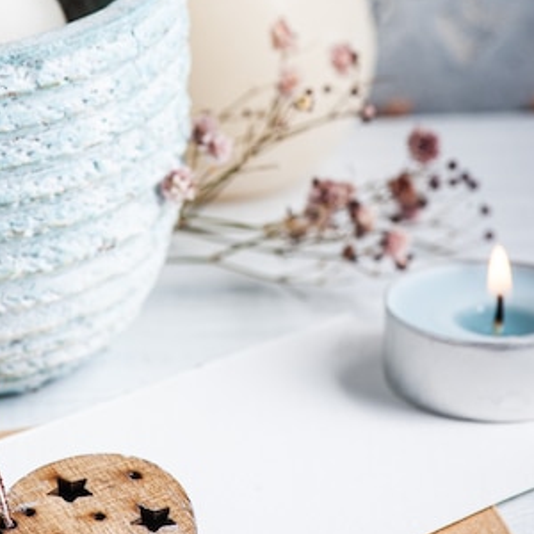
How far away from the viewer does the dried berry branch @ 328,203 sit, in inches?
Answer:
Close to 19.1 inches.
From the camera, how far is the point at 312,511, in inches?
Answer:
About 16.5 inches.
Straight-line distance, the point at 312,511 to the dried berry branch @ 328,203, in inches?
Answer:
It comes to 3.5 inches.
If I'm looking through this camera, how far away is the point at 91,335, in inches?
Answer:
Roughly 17.5 inches from the viewpoint.
